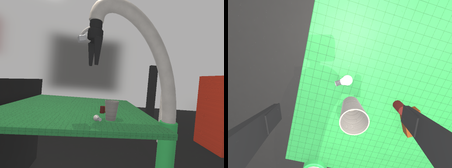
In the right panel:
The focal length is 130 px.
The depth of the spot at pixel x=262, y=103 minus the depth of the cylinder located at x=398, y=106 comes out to 78.6 centimetres.
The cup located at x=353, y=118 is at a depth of 38.1 centimetres.
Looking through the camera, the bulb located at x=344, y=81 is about 35.8 centimetres away.
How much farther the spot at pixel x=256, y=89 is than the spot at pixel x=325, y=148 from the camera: 66.0 centimetres.
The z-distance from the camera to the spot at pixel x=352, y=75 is 38.1 centimetres.
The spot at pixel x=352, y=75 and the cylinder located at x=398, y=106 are 16.3 centimetres apart.
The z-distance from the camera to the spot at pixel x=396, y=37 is 34.9 centimetres.
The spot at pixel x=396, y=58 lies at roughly 36.7 centimetres from the camera.
